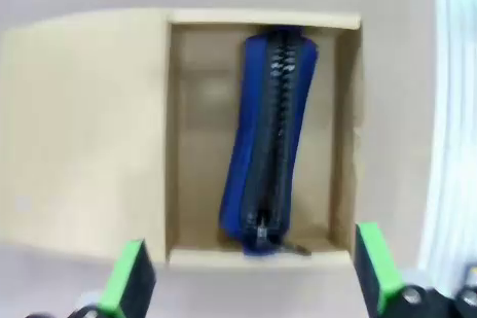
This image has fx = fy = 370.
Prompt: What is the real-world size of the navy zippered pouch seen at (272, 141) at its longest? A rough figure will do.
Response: 21 cm

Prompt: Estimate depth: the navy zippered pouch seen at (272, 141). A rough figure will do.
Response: 32 cm

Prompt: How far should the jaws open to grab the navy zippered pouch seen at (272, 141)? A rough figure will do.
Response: 6 cm

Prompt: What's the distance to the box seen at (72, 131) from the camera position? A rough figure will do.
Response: 33 cm

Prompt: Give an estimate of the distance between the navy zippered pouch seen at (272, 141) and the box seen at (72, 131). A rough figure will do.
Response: 19 cm

